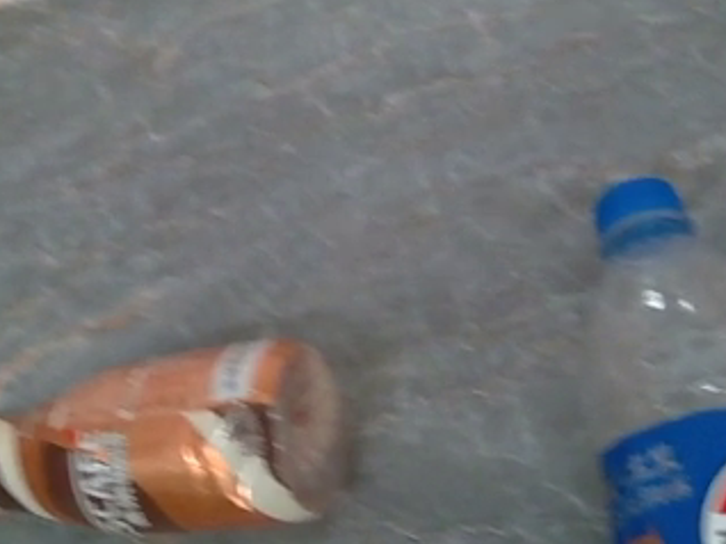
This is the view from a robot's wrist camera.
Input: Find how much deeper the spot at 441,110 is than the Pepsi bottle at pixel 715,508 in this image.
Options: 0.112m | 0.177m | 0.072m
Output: 0.177m
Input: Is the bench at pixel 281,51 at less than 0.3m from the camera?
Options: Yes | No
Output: No
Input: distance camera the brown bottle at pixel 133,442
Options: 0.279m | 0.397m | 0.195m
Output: 0.279m
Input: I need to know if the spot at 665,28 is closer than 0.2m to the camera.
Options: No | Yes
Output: No
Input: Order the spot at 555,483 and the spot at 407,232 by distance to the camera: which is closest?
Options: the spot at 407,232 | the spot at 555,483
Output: the spot at 555,483
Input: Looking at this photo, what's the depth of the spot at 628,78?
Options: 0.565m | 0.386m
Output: 0.386m
